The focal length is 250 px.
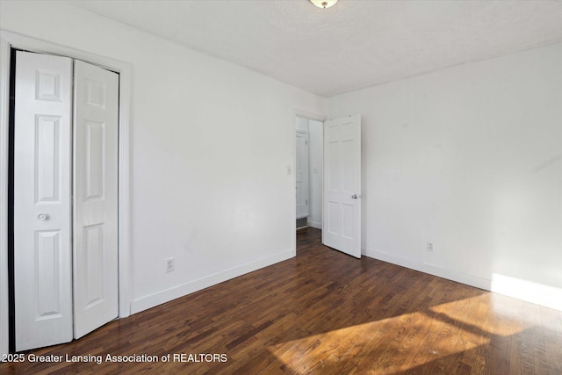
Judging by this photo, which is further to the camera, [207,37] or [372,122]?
[372,122]

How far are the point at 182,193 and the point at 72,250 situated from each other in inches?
39.8

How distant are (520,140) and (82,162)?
422 centimetres

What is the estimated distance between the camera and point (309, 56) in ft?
9.27

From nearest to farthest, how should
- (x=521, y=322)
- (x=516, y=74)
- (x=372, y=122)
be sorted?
(x=521, y=322) < (x=516, y=74) < (x=372, y=122)

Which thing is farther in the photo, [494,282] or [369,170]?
[369,170]

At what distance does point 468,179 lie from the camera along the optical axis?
3.01m

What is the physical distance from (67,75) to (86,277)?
5.26 feet

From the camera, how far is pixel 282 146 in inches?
147

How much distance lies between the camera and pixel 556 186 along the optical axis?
2.49m

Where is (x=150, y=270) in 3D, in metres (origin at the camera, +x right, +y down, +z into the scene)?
(-1.28, 0.82, 2.45)

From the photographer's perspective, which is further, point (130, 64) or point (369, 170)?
point (369, 170)

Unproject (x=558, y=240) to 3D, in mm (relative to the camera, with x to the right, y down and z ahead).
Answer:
(2769, 525, 2484)

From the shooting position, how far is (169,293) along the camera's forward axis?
257 centimetres

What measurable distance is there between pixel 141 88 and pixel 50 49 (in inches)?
25.4

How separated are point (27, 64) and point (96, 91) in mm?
410

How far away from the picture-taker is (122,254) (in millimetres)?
2264

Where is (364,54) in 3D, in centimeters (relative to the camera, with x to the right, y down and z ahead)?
(93, -148, 276)

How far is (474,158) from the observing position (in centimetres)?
296

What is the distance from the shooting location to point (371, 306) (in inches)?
97.9

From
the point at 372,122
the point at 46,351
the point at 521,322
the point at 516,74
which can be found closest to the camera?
the point at 46,351

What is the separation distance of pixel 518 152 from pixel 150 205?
388cm

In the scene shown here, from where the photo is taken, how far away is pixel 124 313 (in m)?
2.27
